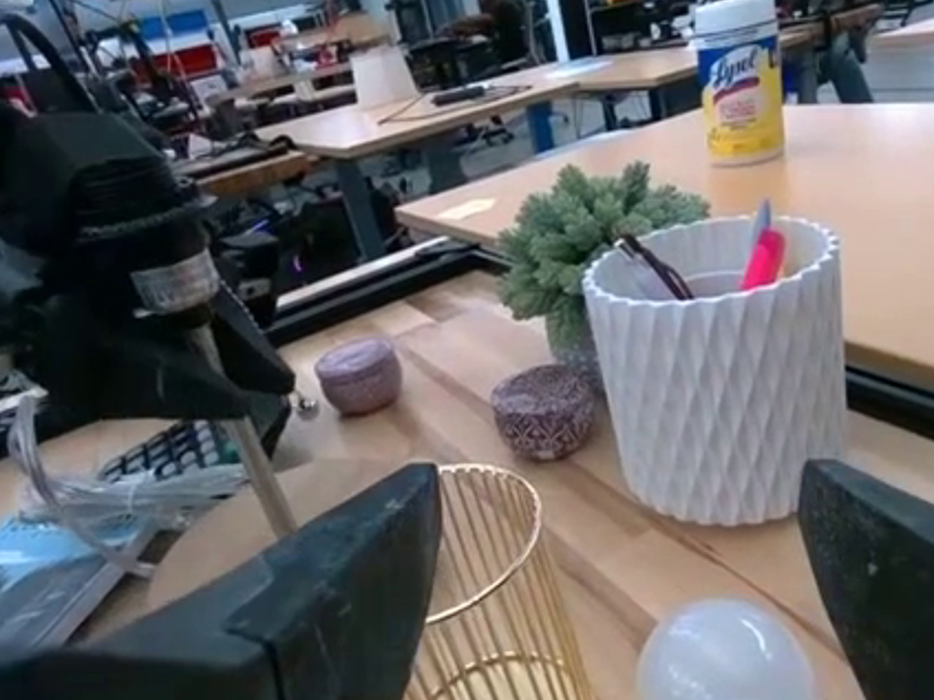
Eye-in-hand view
Query: Say someone nudges the white ribbed pen holder located at (714, 372) straight toward the middle of the picture. Would it slide left or right?
Result: Left.
Query: If a hook dragged the lightbulb located at (727, 690) horizontally until it lined up with the picture's centre, would it move left or right?
Result: Left.
Query: To put the lightbulb located at (727, 690) dead centre, is aiming the camera a bit more to the right the correct fix?
Result: Yes.
